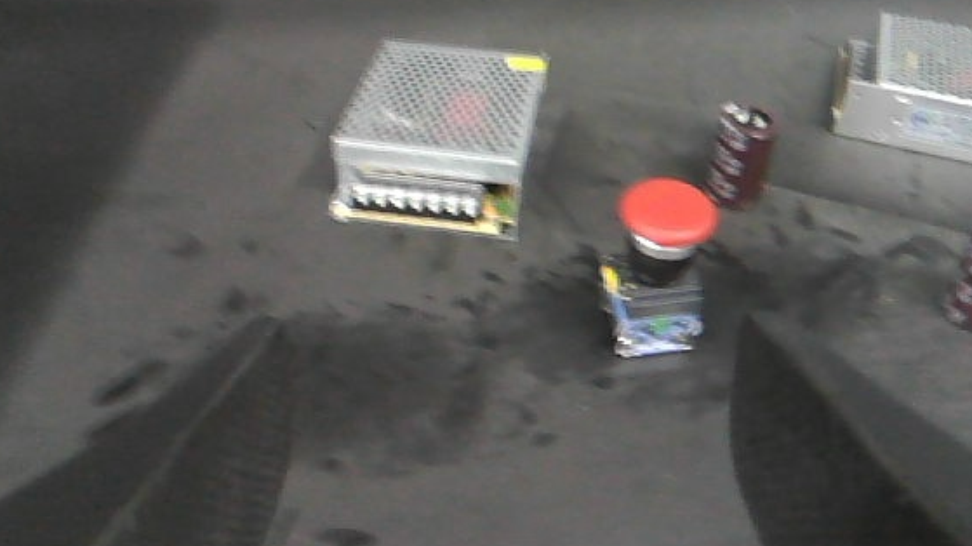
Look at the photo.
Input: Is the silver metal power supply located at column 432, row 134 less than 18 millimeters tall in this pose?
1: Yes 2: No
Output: 2
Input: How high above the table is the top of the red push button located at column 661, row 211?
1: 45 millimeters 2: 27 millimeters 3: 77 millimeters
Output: 3
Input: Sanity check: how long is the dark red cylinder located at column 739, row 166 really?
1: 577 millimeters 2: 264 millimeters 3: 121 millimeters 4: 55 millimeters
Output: 4
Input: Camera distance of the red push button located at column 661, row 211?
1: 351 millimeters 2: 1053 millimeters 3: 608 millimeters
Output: 1
